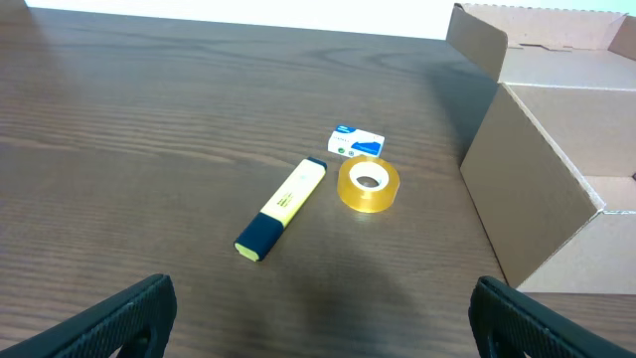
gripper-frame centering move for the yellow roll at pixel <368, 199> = 2in right, 3in down.
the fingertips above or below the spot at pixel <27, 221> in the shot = Below.
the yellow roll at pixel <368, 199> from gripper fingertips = 8in.
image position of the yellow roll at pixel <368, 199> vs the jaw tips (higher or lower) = Higher.
